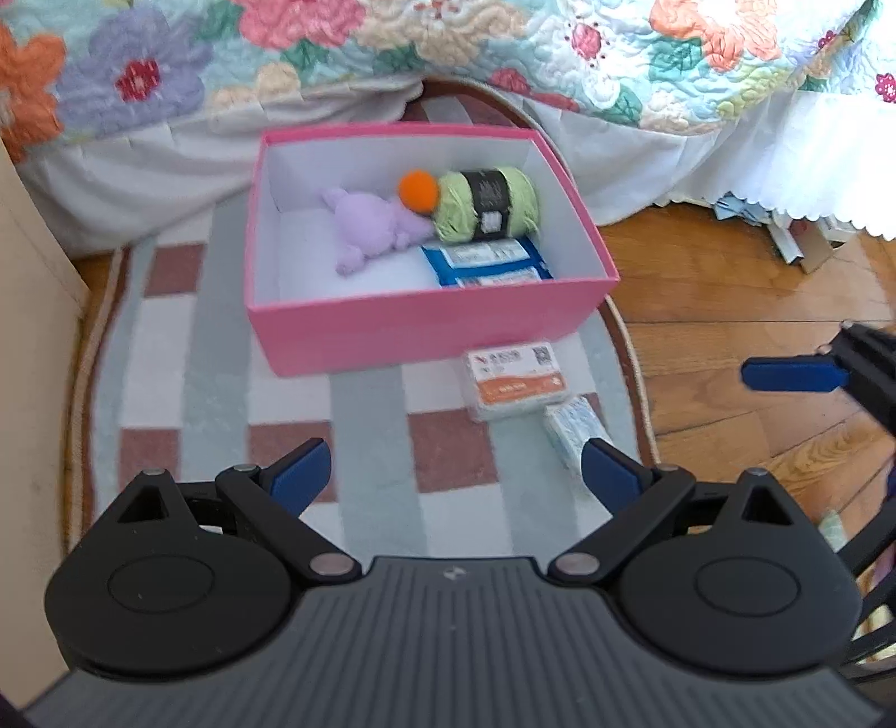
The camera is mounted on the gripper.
Input: In the real world, how wide is the orange egg-shaped sponge @ <418, 188>? (in inches) Reply in plain English.
Output: Roughly 1.6 in.
Input: Which of these is closer to the viewer: the orange egg-shaped sponge @ <418, 188> or the pink box @ <315, 320>? Reply in plain English.
Output: The pink box, I think.
